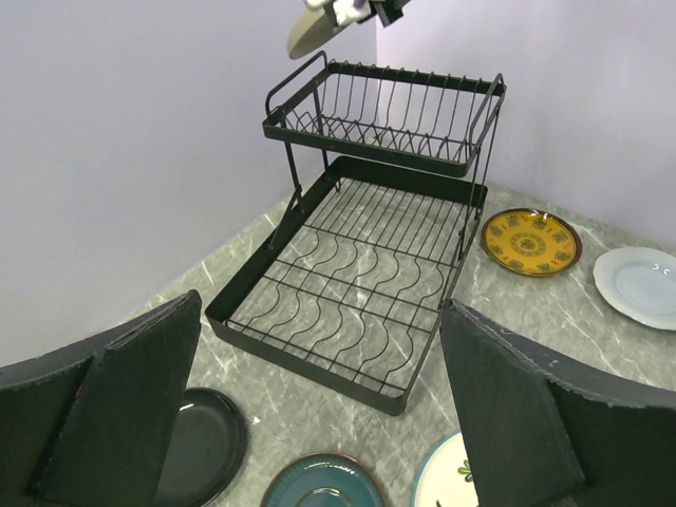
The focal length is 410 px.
the point at (x=45, y=248) z-depth: 524 mm
camera range to the point at (x=96, y=16): 463 mm
depth of the point at (x=284, y=176): 796 mm
sensor-to-point at (x=657, y=397) distance: 63 mm
depth to the point at (x=313, y=343): 581 mm
farther from lens, the point at (x=554, y=426) or the point at (x=358, y=57): the point at (x=358, y=57)
the point at (x=45, y=248) distance from the point at (x=284, y=176): 411 mm
